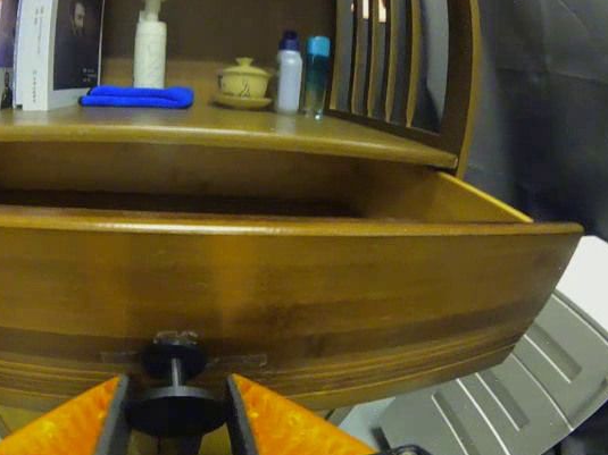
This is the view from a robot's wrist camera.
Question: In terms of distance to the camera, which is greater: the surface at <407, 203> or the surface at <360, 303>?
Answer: the surface at <407, 203>

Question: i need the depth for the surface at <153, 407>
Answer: around 10.6 cm

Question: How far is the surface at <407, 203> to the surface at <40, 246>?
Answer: around 35.0 cm

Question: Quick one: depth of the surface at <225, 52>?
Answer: around 54.7 cm

